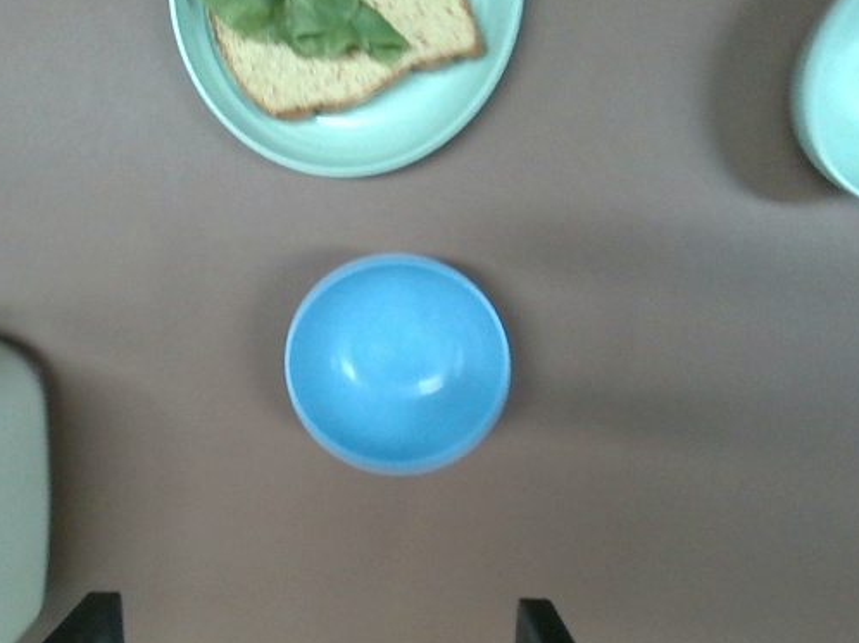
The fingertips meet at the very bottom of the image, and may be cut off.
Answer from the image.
Operator: The gripper should point straight at the blue bowl at (397, 352). How far must it move in each in-plane direction?
A. right 3.3cm and down 5.6cm
B. left 3.3cm and down 5.6cm
C. right 3.3cm and up 5.6cm
D. left 3.3cm and up 5.6cm
Robot: C
Operator: Along the gripper's pointing direction, how far is the fingertip plane from the blue bowl at (397, 352)?
A. 99.5cm
B. 29.1cm
C. 53.9cm
D. 183.9cm
Robot: B
